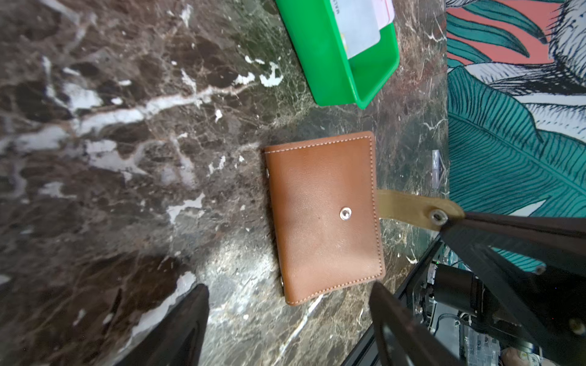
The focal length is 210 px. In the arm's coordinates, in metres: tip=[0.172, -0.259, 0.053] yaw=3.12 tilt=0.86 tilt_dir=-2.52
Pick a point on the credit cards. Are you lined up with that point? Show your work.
Credit cards: at (361, 25)
Where the gripper would land if it went straight down: (236, 266)
Offset right in the picture ≈ 0.072 m
Offset up in the picture ≈ 0.150 m
Picture right, in the arm's axes = (cos(yaw), sin(yaw)) = (cos(3.12), sin(3.12)) = (-1.000, 0.022)
Picture up, in the arm's axes = (-sin(yaw), cos(yaw)) = (-0.022, -1.000)
Move = offset right × picture right + offset up × picture up = 0.072 × (-1.000, 0.022) + 0.150 × (-0.022, -1.000) = (-0.075, -0.148) m
New position = tip + move = (0.172, -0.259) + (-0.075, -0.148) = (0.097, -0.407) m
Length of the move = √((-0.075)² + (-0.148)²) = 0.166 m
Lined up (within 0.02 m)? 0.166 ≥ 0.02, so no
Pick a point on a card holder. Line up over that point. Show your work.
Card holder: at (323, 215)
Where the gripper would land if it went straight down: (236, 266)
Offset right in the picture ≈ 0.050 m
Offset up in the picture ≈ 0.026 m
Picture right, in the arm's axes = (cos(yaw), sin(yaw)) = (cos(3.12), sin(3.12)) = (-1.000, 0.022)
Picture up, in the arm's axes = (-sin(yaw), cos(yaw)) = (-0.022, -1.000)
Move = offset right × picture right + offset up × picture up = 0.050 × (-1.000, 0.022) + 0.026 × (-0.022, -1.000) = (-0.051, -0.025) m
New position = tip + move = (0.172, -0.259) + (-0.051, -0.025) = (0.121, -0.284) m
Length of the move = √((-0.051)² + (-0.025)²) = 0.057 m
Lined up to begin with (within 0.02 m)? 0.057 ≥ 0.02, so no
